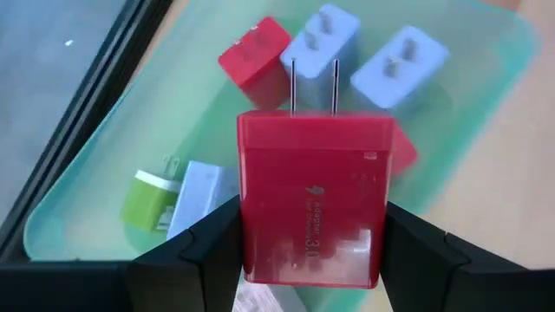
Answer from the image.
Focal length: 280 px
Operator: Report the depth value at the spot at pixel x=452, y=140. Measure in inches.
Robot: 7.4
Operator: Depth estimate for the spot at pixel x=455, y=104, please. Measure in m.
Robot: 0.193
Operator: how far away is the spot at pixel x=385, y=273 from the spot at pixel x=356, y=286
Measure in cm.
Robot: 1.0
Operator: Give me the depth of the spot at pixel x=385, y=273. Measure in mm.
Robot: 88
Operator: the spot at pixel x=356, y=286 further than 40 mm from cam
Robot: yes
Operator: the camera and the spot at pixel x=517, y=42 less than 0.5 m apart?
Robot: yes
